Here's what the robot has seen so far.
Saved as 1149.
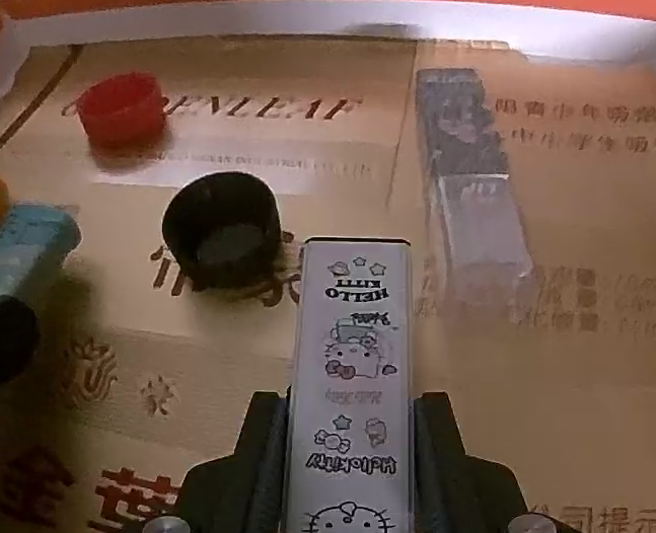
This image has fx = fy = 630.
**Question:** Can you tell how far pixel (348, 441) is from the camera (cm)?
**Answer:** 11.5

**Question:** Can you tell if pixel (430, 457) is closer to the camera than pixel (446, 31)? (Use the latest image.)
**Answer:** Yes.

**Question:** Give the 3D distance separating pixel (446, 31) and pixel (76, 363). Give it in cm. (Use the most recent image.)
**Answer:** 16.4

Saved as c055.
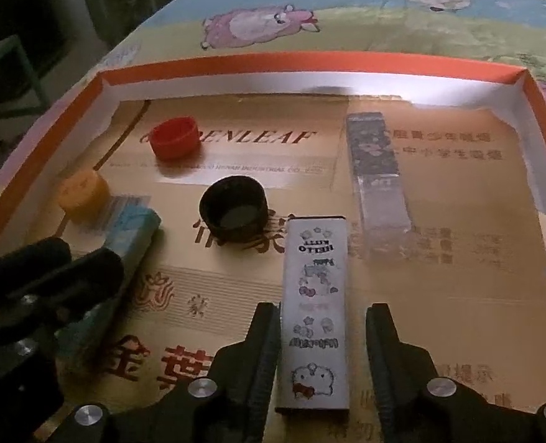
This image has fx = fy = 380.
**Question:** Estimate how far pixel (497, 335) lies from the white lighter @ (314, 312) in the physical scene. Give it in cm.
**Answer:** 7.1

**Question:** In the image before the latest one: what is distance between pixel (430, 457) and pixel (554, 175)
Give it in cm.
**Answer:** 10.3

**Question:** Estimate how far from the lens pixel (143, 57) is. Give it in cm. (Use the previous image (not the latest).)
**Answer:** 23.6

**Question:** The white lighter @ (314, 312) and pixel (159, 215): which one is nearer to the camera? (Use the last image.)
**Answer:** white lighter @ (314, 312)

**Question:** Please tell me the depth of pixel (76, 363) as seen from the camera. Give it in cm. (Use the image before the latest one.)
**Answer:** 15.2

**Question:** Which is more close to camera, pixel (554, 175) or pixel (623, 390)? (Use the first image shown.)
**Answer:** pixel (623, 390)

